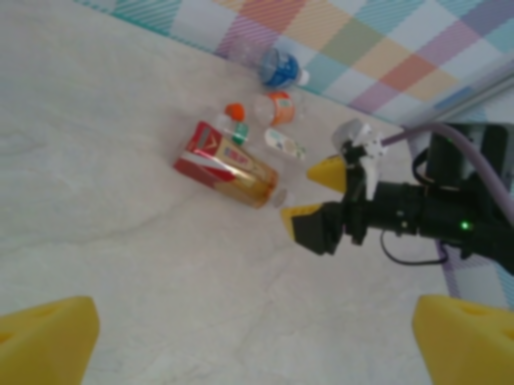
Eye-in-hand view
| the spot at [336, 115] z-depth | 69.8 cm |
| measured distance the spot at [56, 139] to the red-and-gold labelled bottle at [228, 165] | 20.8 cm |
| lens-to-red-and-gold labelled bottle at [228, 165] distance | 41.4 cm |
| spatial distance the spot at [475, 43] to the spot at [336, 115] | 29.3 cm |
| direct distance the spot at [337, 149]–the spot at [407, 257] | 43.4 cm |
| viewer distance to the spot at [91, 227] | 36.0 cm |
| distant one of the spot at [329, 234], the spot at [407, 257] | The spot at [407, 257] |
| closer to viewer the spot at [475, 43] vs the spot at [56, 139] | The spot at [56, 139] |
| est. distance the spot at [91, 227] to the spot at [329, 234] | 26.9 cm |
